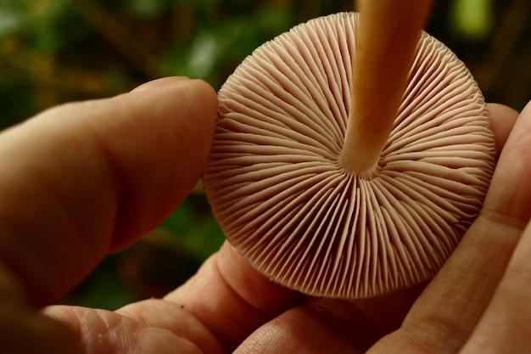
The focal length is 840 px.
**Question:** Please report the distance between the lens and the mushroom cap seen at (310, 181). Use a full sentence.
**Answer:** The estimated depth of the mushroom cap seen at (310, 181) from the camera is 14.8 centimetres.

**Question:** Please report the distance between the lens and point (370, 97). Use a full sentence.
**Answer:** The estimated depth of point (370, 97) from the camera is 14.5 centimetres.

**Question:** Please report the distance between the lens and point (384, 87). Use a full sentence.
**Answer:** The estimated depth of point (384, 87) from the camera is 14.3 centimetres.

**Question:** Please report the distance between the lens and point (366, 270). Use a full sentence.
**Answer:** The estimated depth of point (366, 270) from the camera is 14.6 centimetres.

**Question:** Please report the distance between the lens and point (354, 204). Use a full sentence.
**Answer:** The estimated depth of point (354, 204) from the camera is 14.9 centimetres.

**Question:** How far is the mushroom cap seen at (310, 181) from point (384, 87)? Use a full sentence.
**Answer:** The estimated distance from point (384, 87) to the mushroom cap seen at (310, 181) is 2.1 centimetres.

